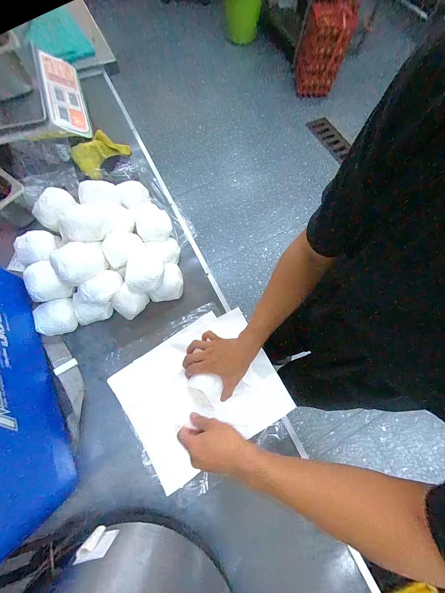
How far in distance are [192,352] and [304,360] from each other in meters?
0.23

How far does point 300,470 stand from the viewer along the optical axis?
0.31 m

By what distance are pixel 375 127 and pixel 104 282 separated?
0.49m

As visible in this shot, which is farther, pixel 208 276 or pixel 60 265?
pixel 208 276

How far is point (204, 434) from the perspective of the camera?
364 mm

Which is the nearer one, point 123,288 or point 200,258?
point 123,288

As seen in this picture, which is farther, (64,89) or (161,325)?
(64,89)

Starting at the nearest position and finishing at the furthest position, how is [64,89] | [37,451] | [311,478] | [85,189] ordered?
[311,478], [37,451], [85,189], [64,89]

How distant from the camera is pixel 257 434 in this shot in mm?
453

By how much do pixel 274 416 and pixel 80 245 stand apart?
519mm

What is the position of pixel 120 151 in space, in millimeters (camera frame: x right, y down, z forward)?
(-276, -391, 612)

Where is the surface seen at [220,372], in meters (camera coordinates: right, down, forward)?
(-0.004, 0.146, 0.435)

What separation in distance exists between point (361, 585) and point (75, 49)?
60.74 inches

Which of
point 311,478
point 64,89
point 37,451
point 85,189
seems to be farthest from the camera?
point 64,89

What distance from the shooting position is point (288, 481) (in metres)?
0.30

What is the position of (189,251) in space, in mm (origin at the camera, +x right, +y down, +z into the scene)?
(-82, -112, 568)

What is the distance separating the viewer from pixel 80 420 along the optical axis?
0.45 meters

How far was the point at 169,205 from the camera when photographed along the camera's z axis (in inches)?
23.67

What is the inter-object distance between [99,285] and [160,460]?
1.176 feet

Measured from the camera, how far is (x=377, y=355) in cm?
40.5

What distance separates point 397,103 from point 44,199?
2.041 feet

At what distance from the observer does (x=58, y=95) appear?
0.60m

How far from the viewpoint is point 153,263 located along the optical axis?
0.49 m
